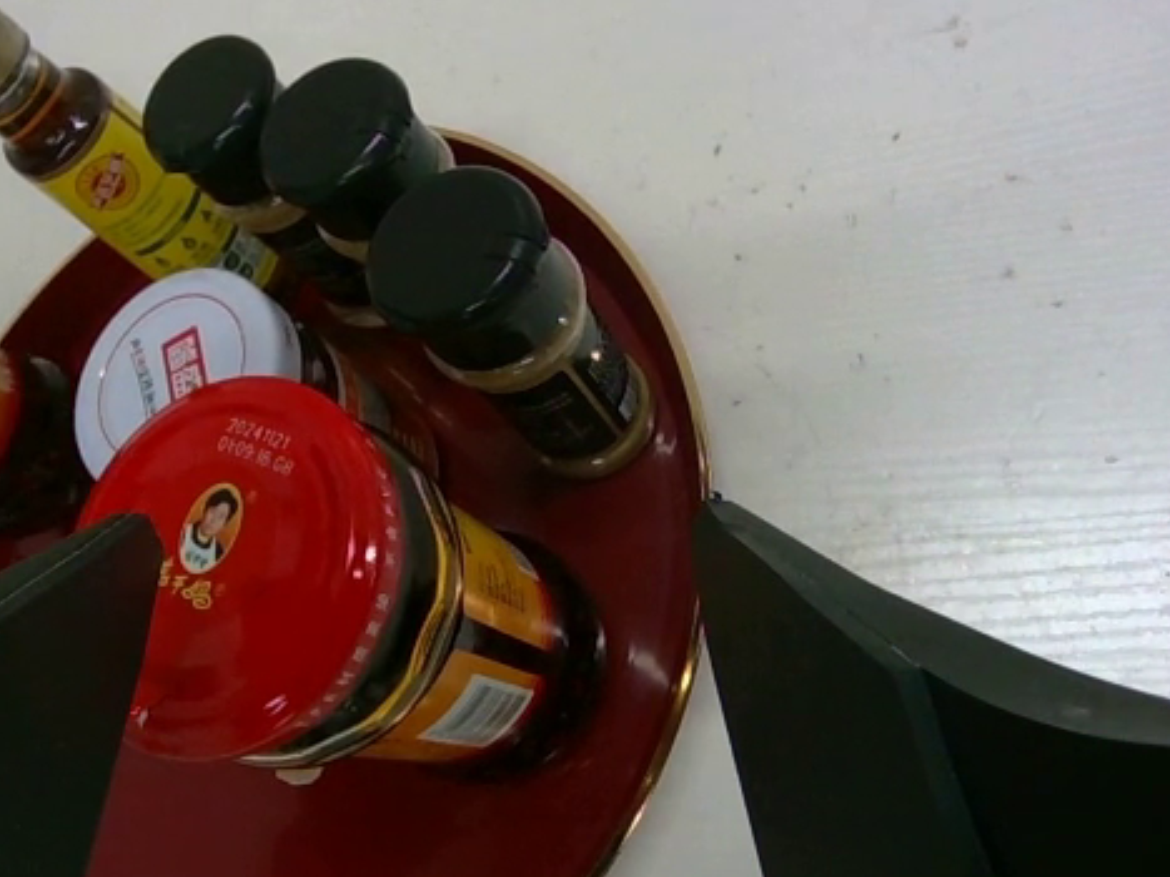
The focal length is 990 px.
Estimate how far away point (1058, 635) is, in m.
0.229
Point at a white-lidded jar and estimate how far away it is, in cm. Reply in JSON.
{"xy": [196, 329], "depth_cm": 24.1}
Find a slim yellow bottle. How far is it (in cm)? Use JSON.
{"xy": [76, 136], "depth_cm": 27.8}
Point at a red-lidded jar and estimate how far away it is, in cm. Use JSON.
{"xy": [341, 617], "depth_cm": 15.2}
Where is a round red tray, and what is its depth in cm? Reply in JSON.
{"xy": [387, 875], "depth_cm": 27.1}
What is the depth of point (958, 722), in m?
0.071
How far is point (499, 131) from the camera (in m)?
0.355
